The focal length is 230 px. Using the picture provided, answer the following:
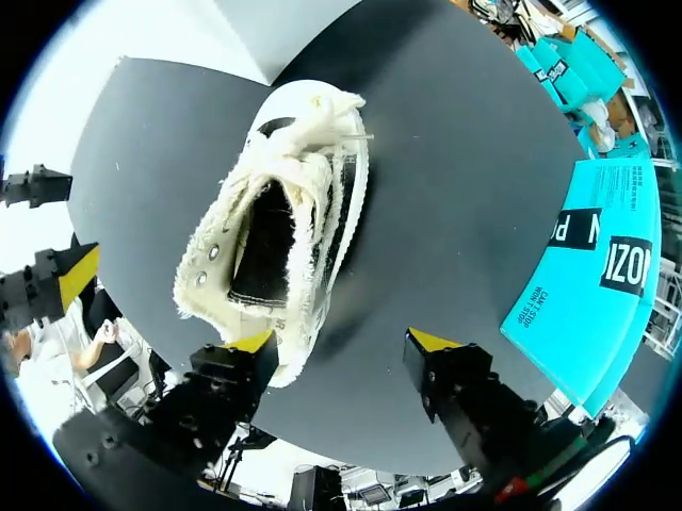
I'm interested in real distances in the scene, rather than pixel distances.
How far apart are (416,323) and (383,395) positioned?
109 millimetres

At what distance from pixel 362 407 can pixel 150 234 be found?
33.8 centimetres

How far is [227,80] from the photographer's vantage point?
0.159m

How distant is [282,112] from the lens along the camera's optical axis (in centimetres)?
12.4

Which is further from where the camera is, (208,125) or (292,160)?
(208,125)

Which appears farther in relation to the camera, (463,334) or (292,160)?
(463,334)

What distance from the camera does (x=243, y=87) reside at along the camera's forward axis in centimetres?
16.2

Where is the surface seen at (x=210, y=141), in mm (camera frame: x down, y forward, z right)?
(-112, 174, -131)

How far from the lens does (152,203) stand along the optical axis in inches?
7.29

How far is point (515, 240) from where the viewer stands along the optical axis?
194 mm

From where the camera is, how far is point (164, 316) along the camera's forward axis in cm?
21.3

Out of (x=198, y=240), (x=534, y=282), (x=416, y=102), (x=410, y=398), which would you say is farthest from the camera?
(x=410, y=398)

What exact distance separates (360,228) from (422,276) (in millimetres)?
74

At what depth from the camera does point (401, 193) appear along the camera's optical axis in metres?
0.186

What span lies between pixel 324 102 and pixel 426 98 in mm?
122

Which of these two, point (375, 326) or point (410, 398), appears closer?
point (375, 326)

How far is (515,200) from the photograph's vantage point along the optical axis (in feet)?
0.606

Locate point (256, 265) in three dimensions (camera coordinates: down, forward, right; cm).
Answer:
(0.7, 12.9, -5.3)

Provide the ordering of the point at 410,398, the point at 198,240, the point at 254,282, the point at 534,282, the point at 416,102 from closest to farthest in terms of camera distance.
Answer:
the point at 198,240, the point at 254,282, the point at 416,102, the point at 534,282, the point at 410,398

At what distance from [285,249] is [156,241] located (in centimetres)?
19.5

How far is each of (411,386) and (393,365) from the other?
49 millimetres

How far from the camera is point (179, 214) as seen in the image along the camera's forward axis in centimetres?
18.9

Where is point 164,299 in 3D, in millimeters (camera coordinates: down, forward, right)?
(57, 209, -220)
